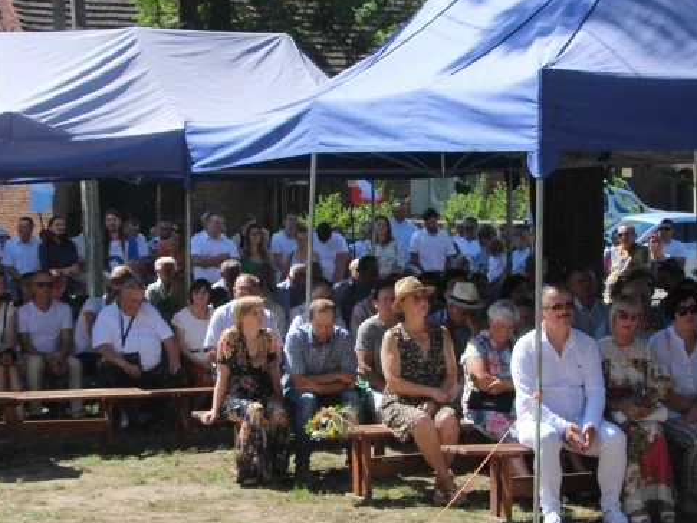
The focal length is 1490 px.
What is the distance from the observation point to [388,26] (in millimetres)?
30286

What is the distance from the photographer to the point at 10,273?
18.4 meters

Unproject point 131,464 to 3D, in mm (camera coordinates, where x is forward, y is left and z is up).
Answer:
(11260, 1637, -1535)

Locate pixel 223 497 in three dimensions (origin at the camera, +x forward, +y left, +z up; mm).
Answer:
(9845, 826, -1562)

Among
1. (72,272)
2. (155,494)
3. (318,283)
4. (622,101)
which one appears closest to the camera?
(622,101)

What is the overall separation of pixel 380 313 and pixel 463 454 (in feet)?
5.00

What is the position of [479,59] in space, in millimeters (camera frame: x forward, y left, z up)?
(9470, -833, 1285)

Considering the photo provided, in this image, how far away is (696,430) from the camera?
29.9 ft

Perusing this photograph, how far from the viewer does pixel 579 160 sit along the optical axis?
38.2ft

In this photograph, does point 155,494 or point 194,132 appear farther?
point 194,132

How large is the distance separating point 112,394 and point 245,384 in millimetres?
1733

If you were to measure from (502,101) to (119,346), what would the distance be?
5.27m

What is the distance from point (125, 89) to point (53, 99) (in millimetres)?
757

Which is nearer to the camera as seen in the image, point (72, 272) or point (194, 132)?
point (194, 132)

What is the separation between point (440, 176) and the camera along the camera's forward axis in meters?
14.1

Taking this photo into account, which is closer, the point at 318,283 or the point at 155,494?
the point at 155,494

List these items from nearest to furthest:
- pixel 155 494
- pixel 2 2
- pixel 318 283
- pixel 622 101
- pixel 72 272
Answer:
pixel 622 101
pixel 155 494
pixel 318 283
pixel 72 272
pixel 2 2

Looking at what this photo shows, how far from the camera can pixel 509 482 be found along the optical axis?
880 centimetres

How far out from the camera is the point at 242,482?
1019 cm

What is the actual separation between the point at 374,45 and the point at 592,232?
16705mm

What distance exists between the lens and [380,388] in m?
10.1

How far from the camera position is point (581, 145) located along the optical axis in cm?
830

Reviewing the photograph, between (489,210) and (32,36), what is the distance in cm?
2188
